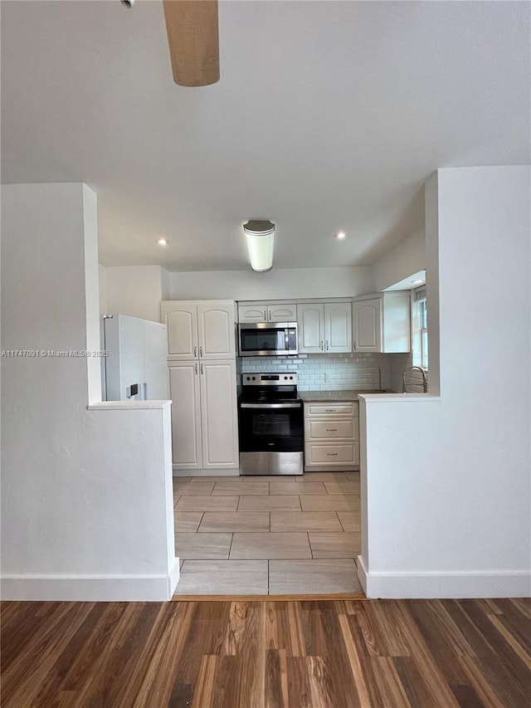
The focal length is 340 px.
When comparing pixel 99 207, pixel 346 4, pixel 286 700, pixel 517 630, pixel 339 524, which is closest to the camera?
pixel 346 4

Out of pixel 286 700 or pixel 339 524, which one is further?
pixel 339 524

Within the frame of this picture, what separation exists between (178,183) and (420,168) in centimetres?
130

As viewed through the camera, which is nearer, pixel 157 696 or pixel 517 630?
pixel 157 696

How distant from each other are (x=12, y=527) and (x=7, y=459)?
38cm

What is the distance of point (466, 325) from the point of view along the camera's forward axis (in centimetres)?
188

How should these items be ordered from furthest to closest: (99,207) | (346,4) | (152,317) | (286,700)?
(152,317)
(99,207)
(286,700)
(346,4)

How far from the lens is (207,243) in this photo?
3.01 meters

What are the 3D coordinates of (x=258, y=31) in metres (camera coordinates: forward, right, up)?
(1.01, -0.02, 0.95)

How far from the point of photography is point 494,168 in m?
1.86

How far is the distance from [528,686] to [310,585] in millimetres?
997

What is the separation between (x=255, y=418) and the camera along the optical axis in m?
3.80

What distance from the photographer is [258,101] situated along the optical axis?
1.30 metres

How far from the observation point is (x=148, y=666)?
1.49m

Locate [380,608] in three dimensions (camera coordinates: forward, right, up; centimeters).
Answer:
(181, 60, -134)

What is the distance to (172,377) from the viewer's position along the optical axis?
374 centimetres

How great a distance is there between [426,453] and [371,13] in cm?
187

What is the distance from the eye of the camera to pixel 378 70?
3.84ft

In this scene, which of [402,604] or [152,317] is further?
[152,317]

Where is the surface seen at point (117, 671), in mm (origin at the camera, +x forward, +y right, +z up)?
(1479, -638, -1365)

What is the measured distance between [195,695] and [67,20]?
236 centimetres

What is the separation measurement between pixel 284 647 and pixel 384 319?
2994 mm

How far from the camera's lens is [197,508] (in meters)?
2.99
